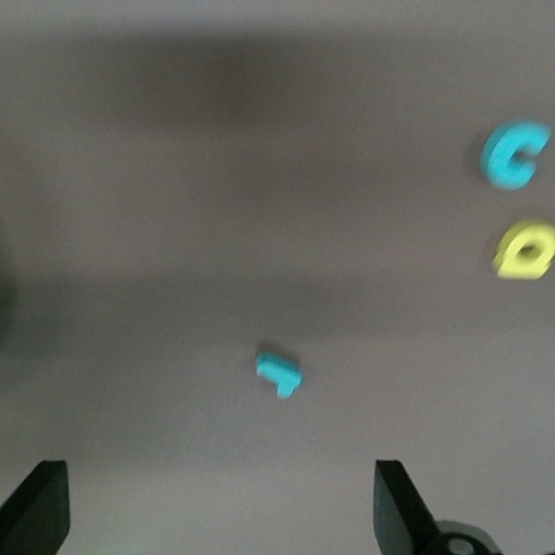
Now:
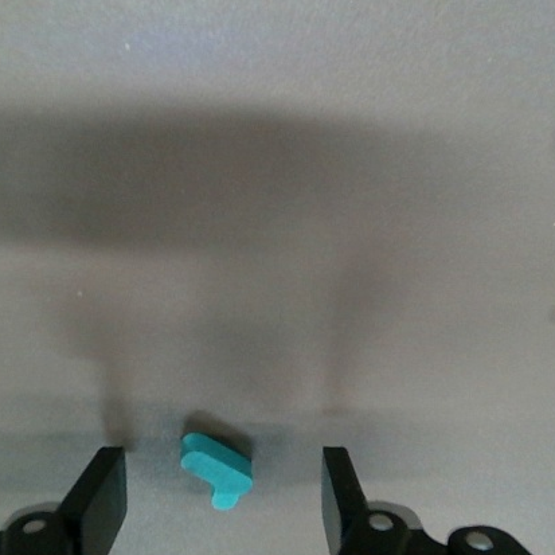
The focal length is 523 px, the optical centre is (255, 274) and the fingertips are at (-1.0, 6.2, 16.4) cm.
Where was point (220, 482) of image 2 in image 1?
[281, 381]
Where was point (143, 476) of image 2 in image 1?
[234, 379]
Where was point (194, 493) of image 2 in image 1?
[266, 388]
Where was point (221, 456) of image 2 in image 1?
[280, 365]
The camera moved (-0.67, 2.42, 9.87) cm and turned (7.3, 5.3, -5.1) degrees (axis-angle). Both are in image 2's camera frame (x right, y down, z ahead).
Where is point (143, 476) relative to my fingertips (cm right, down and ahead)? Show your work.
Same point in image 1: (234, 379)
Lens distortion: small
With the camera's turn undone = (234, 379) rotated by (-7.3, -5.3, 5.1) degrees = (171, 447)
Disparity in y = 447 - 476 = -29 px
Pixels from centre = 447 - 274 = 173 px
Depth = (focal length * move down - pixels from centre * move ahead) / disparity = (523 * 2.42 - 173 * 9.87) / (-29) = (1265.66 - 1707.51) / (-29) = -441.85 / (-29) = 15.2 cm
Right of the camera = (x - centre x) * depth / focal length = (143 - 255) * 15.2 / 523 = -3.3 cm
Down from the camera = (y - centre y) * depth / focal length = (476 - 274) * 15.2 / 523 = 5.9 cm
From the fingertips = (right, down, depth) - fingertips = (-3.3, 5.9, 15.2) - (-1.0, 6.2, 16.4) = (-2.3, -0.3, -1.2) cm
Is that point where the fingertips would close? maybe
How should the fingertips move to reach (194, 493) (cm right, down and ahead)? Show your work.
Same point in image 1: (266, 388)
Lens distortion: small
With the camera's turn undone = (266, 388) rotated by (-7.3, -5.3, 5.1) degrees = (203, 459)
Disparity in y = 459 - 493 = -34 px
Pixels from centre = 459 - 274 = 185 px
Depth = (focal length * move down - pixels from centre * move ahead) / disparity = (523 * 2.42 - 185 * 9.87) / (-34) = (1265.66 - 1825.95) / (-34) = -560.29 / (-34) = 16.5 cm
Right of the camera = (x - centre x) * depth / focal length = (194 - 255) * 16.5 / 523 = -1.9 cm
Down from the camera = (y - centre y) * depth / focal length = (493 - 274) * 16.5 / 523 = 6.9 cm
From the fingertips = (right, down, depth) - fingertips = (-1.9, 6.9, 16.5) - (-1.0, 6.2, 16.4) = (-0.9, 0.7, 0.1) cm
Is that point where the fingertips would close? yes
